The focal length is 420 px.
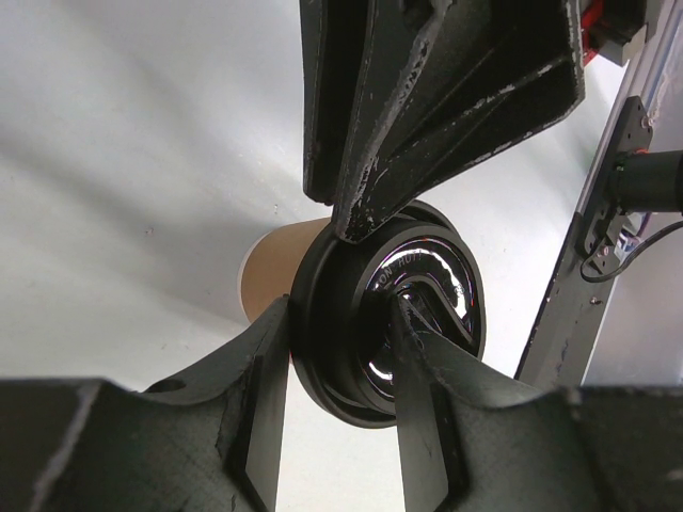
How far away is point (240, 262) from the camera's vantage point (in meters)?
0.218

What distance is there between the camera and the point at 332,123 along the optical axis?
12.6 cm

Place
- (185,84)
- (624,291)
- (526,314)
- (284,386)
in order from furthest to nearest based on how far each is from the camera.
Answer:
(624,291) → (526,314) → (185,84) → (284,386)

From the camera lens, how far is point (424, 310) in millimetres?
153

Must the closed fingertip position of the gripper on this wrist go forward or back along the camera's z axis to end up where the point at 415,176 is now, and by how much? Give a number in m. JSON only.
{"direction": "back", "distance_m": 0.022}

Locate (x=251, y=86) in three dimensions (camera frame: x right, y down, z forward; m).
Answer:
(-0.048, -0.089, 0.214)

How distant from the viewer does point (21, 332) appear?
0.166 m

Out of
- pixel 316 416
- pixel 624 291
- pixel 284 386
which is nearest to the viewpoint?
pixel 284 386

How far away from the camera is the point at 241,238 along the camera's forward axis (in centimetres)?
21.7

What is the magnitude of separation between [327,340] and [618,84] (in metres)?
0.495

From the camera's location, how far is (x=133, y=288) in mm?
189

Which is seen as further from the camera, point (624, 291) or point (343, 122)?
point (624, 291)

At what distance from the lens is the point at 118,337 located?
0.613 feet

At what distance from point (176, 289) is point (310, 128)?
11.6 cm

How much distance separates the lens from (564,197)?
1.346 ft

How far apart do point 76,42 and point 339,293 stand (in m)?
0.151

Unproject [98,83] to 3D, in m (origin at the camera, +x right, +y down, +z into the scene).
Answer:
(-0.104, -0.074, 0.174)

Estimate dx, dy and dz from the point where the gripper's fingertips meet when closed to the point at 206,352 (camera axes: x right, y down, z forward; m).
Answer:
(-0.069, 0.030, 0.062)

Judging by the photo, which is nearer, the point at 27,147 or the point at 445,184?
the point at 27,147

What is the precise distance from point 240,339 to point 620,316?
1.770 ft

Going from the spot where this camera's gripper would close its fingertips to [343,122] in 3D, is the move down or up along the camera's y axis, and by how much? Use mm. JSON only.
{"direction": "up", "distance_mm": 60}

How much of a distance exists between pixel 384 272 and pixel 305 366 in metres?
0.041

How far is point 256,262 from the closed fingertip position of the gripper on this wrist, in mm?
65

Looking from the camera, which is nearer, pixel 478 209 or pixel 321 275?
pixel 321 275

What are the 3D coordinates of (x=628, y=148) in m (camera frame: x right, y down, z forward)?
(0.313, -0.122, 0.456)

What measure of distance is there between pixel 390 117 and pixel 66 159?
144mm

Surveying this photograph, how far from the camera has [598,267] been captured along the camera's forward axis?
44.1 cm
